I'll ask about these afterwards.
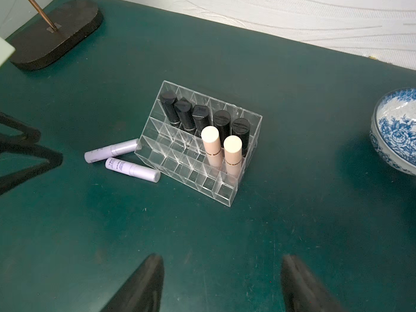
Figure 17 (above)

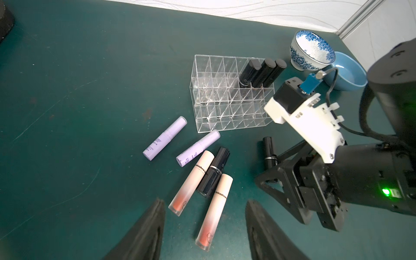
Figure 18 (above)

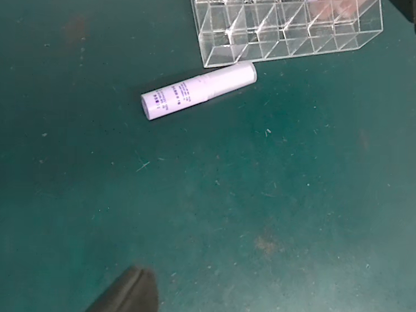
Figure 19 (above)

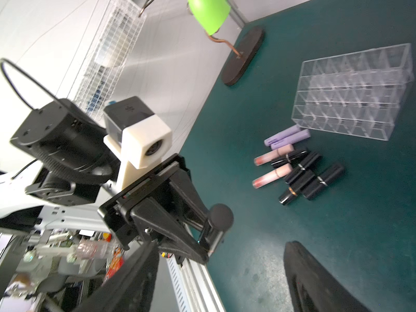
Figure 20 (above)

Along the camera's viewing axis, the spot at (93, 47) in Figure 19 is 0.265 m out.
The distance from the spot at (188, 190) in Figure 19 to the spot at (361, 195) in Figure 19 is 0.132 m.
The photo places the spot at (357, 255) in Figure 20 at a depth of 0.232 m.
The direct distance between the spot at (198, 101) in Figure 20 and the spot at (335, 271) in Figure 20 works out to 0.699 m.
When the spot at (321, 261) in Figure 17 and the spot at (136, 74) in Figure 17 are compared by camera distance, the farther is the spot at (136, 74) in Figure 17.
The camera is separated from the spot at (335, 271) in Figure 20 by 0.245 m.
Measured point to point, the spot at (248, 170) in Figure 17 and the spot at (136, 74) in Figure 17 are 0.289 m apart.
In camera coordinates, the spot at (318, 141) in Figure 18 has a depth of 0.148 m.
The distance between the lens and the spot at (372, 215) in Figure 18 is 0.269 m.
